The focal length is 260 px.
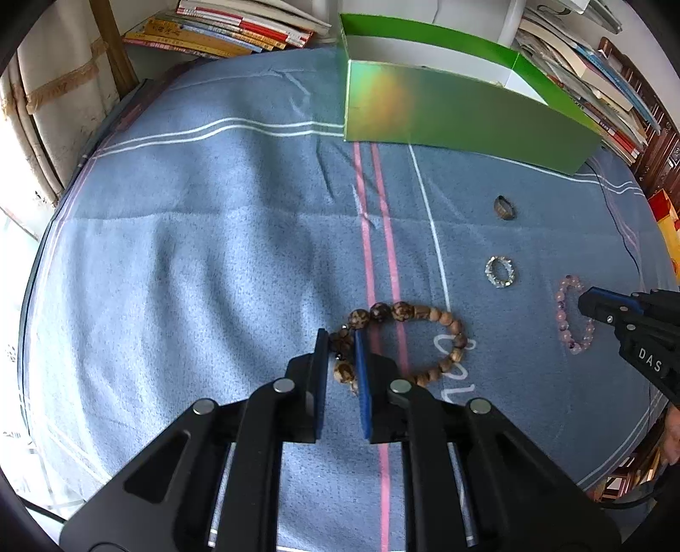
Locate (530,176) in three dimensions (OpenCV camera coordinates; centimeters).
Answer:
(18.4, -9.1, 19.2)

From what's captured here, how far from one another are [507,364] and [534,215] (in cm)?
13.1

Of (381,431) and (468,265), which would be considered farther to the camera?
(468,265)

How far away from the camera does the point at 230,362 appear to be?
124 millimetres

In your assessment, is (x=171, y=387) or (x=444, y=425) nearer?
(x=444, y=425)

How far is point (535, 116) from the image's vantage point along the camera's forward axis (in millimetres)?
144

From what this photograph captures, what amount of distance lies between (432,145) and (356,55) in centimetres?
18.8

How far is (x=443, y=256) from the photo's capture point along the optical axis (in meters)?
0.154

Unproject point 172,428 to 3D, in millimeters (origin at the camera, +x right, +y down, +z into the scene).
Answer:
(-47, 45, 52)

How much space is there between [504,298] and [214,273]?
18.1cm

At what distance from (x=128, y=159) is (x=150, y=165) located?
0.165 feet

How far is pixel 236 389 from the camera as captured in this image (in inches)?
4.66

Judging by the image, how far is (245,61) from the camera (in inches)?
10.35

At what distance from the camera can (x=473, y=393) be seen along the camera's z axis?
0.120m

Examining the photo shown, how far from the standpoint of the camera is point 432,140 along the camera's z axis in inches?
7.43

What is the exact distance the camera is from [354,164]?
18.3 cm

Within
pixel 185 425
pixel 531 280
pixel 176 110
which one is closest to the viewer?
pixel 185 425

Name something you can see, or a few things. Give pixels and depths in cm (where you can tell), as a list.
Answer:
- blue striped cloth (191, 263): 14.7 cm
- wooden bead bracelet (408, 340)
